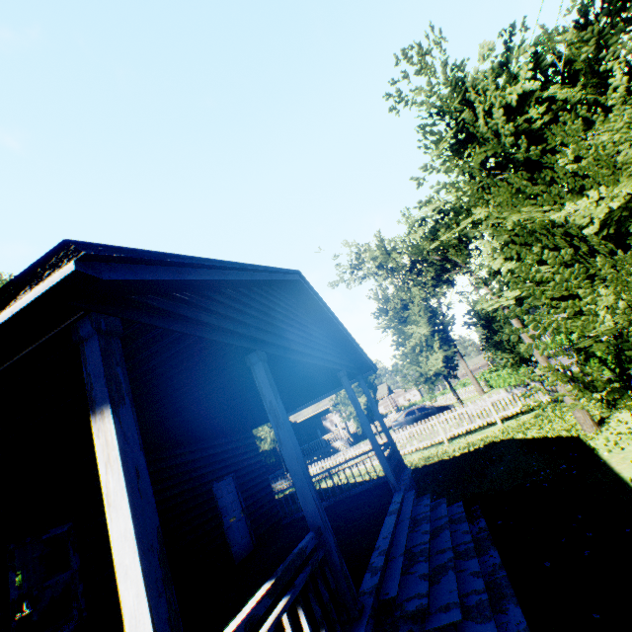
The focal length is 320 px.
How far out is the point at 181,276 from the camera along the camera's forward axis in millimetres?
2838

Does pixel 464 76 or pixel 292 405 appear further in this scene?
pixel 292 405

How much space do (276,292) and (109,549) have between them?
614 cm

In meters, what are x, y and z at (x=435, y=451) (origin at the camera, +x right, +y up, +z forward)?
(5.94, -6.72, 15.63)

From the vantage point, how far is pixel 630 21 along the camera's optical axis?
2.65 meters

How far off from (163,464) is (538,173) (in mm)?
9769

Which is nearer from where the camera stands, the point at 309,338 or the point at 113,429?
the point at 113,429

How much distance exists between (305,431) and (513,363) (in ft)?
79.2

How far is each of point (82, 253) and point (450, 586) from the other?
18.6ft

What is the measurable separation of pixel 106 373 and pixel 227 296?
102 inches

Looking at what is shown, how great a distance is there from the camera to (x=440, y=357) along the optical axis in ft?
57.4

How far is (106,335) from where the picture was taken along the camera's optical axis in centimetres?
246

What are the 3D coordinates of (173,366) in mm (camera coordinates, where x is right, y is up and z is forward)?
(-1794, -639, 3973)

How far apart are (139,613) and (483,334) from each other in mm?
19538

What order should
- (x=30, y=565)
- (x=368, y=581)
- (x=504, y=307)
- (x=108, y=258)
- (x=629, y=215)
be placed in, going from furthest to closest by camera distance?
1. (x=30, y=565)
2. (x=504, y=307)
3. (x=368, y=581)
4. (x=629, y=215)
5. (x=108, y=258)

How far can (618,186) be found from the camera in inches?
101

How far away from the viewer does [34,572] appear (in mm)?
12555

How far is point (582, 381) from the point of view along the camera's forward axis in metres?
3.09

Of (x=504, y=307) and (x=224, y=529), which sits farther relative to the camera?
(x=504, y=307)

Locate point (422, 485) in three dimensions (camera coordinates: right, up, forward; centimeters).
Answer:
(367, -586, 1093)

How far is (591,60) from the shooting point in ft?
10.4

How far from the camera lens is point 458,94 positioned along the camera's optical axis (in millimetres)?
3986

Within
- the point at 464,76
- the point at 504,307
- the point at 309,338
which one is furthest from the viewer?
the point at 504,307
